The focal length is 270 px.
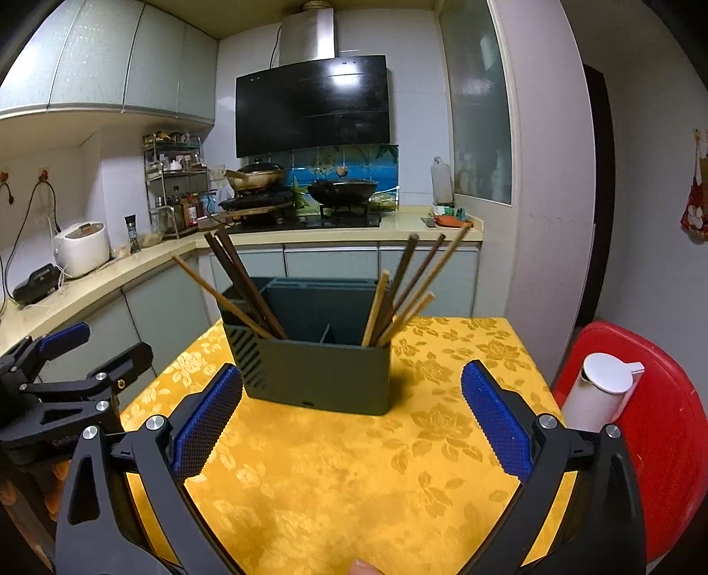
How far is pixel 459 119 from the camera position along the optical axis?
3.494 ft

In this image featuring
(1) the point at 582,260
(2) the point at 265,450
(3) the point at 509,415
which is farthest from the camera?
(1) the point at 582,260

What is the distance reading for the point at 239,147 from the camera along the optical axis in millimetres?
1280

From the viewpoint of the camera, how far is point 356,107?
115.3 centimetres

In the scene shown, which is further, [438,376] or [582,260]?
[582,260]

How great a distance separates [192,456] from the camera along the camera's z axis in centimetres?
6.5

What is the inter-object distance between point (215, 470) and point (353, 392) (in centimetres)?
20.1

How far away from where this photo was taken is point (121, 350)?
64.8cm

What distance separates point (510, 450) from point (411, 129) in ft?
5.098

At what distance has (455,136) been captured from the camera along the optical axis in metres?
1.203

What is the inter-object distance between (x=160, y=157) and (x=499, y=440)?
1.566 metres

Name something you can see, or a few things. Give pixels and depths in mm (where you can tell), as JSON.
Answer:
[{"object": "white kettle", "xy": [598, 389]}, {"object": "yellow flowered tablecloth", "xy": [354, 478], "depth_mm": 245}, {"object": "red plastic stool", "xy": [664, 425]}, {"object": "dark green utensil holder", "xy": [319, 372], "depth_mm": 316}]

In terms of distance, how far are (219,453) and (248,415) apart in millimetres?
77

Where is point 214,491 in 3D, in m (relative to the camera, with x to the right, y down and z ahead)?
(-0.153, 0.224, 0.212)

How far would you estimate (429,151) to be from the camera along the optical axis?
51.81 inches

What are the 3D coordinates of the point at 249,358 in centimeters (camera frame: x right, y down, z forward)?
(-13.4, 8.8, 33.0)

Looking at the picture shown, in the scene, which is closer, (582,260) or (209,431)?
(209,431)

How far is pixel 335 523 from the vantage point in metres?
0.192
